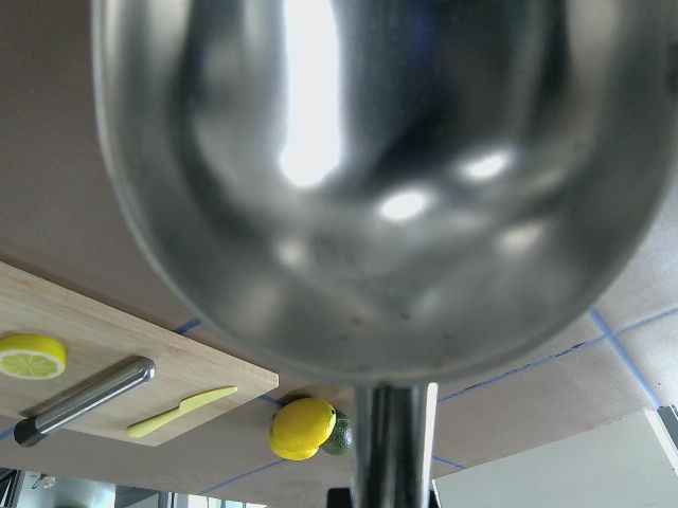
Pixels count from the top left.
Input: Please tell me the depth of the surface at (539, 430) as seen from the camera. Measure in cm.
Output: That's 90.1 centimeters.
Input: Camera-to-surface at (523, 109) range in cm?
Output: Its depth is about 15.4 centimeters.
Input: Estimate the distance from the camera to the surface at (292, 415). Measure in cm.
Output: The depth is 63.0 centimeters.
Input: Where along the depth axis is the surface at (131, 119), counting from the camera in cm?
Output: The camera is 13.3 centimeters from the surface at (131, 119).
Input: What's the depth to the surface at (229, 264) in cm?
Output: Estimated at 11.1 centimeters.
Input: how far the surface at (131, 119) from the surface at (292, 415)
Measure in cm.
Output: About 55.4 centimeters.
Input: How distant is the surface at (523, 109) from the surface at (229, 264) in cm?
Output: I'd say 10.5 centimeters.
